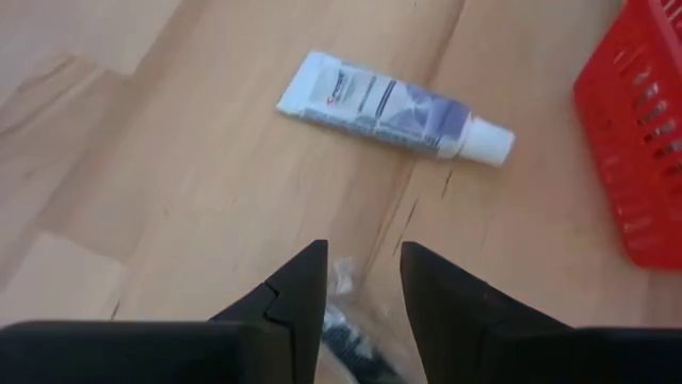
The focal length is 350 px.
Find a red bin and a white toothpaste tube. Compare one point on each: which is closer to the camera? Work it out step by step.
Red bin: at (629, 83), depth ~ 13.0 cm
White toothpaste tube: at (342, 96), depth ~ 15.6 cm
Comparison: 13.0 < 15.6
Closer: red bin
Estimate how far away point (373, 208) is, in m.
0.15
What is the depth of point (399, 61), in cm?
17.0
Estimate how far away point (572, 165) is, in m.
0.15
